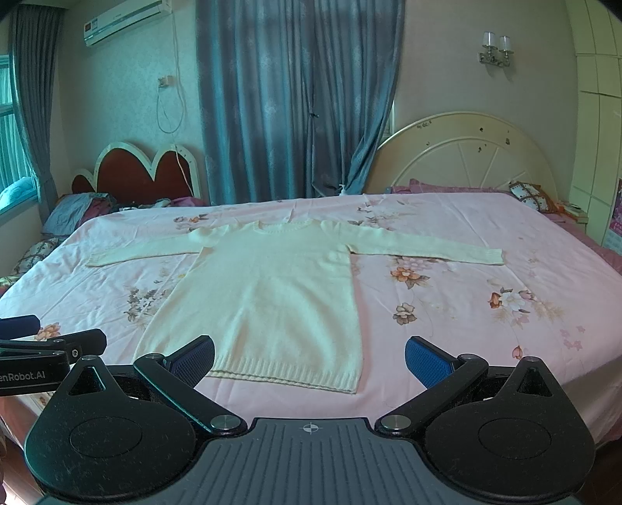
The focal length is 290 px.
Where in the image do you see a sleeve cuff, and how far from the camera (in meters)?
[490,256], 0.587 meters

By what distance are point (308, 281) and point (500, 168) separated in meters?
2.15

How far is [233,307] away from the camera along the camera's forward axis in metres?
0.49

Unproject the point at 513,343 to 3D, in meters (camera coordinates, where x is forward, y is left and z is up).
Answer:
(0.358, -0.318, -0.117)

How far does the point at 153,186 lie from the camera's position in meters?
2.01

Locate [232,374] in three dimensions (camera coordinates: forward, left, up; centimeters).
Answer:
(36.3, 10.2, -14.3)

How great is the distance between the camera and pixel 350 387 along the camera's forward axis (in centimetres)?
34.1

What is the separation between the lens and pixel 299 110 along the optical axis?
1.73 m

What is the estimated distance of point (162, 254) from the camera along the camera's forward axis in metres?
0.71

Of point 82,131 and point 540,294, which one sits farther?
point 82,131

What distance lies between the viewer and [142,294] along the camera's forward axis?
547 millimetres

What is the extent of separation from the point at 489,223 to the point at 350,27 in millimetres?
1656

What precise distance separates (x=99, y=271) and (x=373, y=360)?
2.353 feet

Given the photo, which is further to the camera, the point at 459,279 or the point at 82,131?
the point at 82,131

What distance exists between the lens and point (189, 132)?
1.86m

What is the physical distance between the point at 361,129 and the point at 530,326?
177.5 centimetres

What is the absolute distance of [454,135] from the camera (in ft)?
5.80
